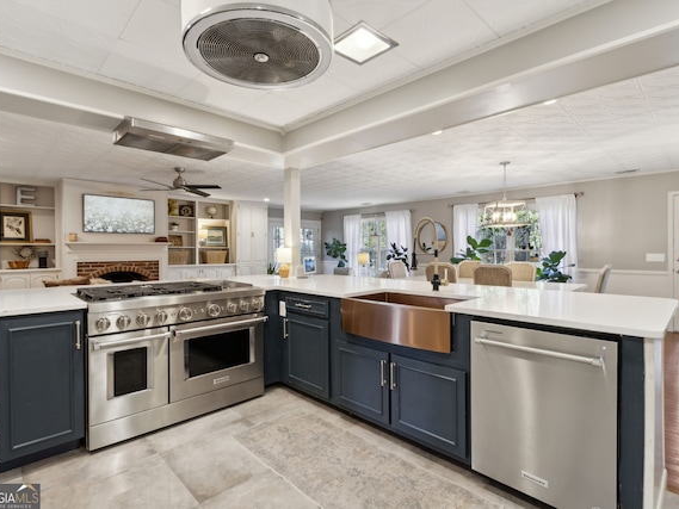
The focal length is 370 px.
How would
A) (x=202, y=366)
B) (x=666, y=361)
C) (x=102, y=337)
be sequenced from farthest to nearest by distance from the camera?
(x=666, y=361) → (x=202, y=366) → (x=102, y=337)

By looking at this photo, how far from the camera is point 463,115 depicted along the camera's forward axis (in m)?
2.70

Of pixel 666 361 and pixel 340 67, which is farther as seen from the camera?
pixel 666 361

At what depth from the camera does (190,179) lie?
19.2ft

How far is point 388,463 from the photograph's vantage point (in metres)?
2.01

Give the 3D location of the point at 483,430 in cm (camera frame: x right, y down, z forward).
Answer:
(70, 86, 177)

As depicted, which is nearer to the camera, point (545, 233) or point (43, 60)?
point (43, 60)

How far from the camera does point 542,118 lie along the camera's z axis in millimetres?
3182

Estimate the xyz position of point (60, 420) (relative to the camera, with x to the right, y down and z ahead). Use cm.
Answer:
(-156, 92, 207)

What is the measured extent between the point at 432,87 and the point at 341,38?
773 millimetres

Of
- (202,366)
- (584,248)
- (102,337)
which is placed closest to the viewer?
(102,337)

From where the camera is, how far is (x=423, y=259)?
8.34 meters

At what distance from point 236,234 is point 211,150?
5112 millimetres

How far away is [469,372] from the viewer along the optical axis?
184 cm

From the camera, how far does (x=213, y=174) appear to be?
540 centimetres

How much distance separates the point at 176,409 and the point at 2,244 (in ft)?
18.1

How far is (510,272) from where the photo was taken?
354cm

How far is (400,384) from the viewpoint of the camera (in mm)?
2154

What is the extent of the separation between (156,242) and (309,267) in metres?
4.28

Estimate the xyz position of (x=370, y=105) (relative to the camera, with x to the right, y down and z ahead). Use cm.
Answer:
(26, -122, 299)

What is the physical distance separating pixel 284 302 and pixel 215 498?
152 centimetres

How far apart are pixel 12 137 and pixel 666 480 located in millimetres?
5650
